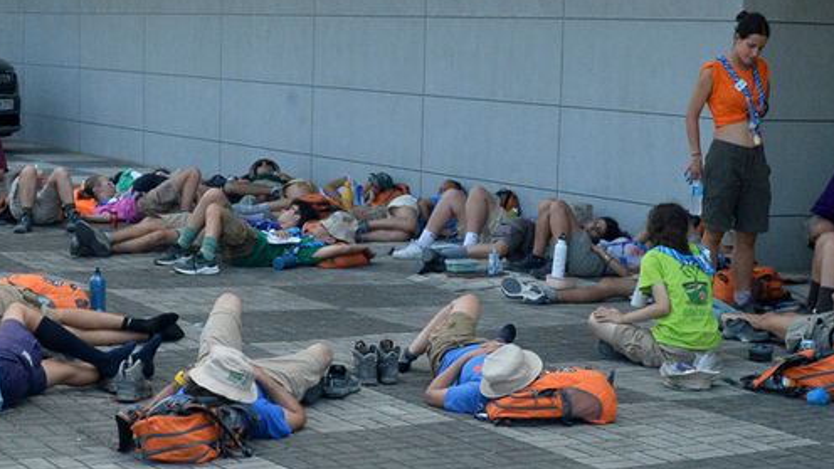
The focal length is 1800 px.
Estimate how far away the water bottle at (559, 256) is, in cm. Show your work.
Edges: (562, 238), (557, 279)
True span ≈ 28.5 cm
Span in pixels = √((562 - 557)² + (279 - 238)²) = 41 px
Distance from the camera = focal length × true span / span in pixels = 1800 × 28.5 / 41 = 1251.2 cm
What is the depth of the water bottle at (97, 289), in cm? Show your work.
Edges: (97, 267), (97, 310)
True span ≈ 24.9 cm
Span in pixels = 310 - 267 = 43 px
Distance from the camera = focal length × true span / span in pixels = 1800 × 24.9 / 43 = 1042.3 cm
